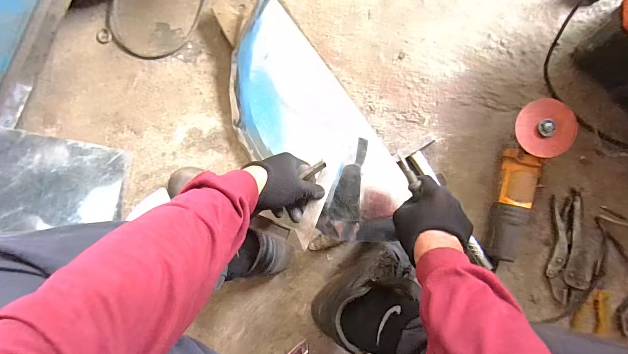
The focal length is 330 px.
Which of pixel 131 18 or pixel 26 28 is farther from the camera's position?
pixel 131 18

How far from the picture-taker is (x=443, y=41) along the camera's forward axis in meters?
0.692

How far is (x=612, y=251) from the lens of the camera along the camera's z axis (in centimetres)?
60.9

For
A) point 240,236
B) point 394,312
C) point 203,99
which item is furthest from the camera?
point 203,99

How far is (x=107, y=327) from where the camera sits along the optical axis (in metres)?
0.225

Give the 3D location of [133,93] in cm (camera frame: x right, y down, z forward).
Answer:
(-43.1, -19.9, 78.7)

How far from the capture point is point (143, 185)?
30.35 inches

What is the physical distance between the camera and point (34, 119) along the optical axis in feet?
2.719

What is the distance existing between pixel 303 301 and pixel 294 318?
0.040 m

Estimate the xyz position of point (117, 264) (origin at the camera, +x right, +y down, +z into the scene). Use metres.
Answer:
(-0.150, 0.067, 0.250)

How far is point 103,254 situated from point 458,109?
656 millimetres

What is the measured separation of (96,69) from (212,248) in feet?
2.323

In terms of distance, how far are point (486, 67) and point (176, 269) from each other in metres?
0.681

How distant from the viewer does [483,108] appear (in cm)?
67.5

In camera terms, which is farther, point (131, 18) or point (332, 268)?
point (131, 18)

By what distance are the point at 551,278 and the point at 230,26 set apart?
82.4cm

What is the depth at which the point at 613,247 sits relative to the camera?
0.609 meters

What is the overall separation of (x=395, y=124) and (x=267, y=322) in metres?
0.504

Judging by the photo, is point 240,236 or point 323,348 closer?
point 240,236

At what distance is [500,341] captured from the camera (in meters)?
0.290

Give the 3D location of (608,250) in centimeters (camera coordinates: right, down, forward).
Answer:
(54.2, 13.5, 61.0)

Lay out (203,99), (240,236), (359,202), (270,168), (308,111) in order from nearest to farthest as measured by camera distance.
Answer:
(240,236)
(270,168)
(359,202)
(308,111)
(203,99)

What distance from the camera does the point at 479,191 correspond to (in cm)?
67.7
